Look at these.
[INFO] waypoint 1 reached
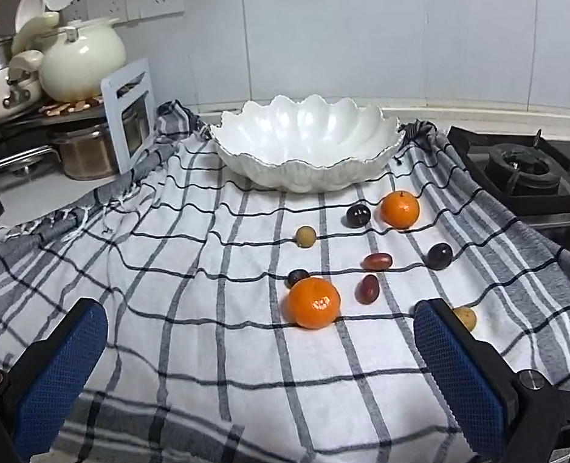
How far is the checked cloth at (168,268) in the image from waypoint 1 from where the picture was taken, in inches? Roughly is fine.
15 inches
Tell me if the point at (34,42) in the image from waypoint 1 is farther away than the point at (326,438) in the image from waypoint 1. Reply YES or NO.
YES
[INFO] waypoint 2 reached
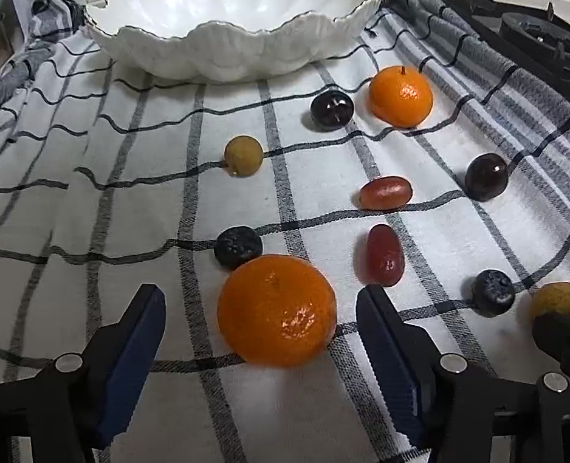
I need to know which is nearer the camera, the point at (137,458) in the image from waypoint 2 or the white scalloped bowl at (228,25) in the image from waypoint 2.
the point at (137,458) in the image from waypoint 2
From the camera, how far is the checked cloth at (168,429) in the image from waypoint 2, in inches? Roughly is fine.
5 inches
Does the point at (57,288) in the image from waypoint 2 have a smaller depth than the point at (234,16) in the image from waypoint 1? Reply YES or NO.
YES
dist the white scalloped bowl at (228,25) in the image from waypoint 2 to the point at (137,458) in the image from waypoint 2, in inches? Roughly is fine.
9 inches
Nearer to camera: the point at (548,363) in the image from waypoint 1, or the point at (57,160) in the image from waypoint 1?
the point at (548,363) in the image from waypoint 1
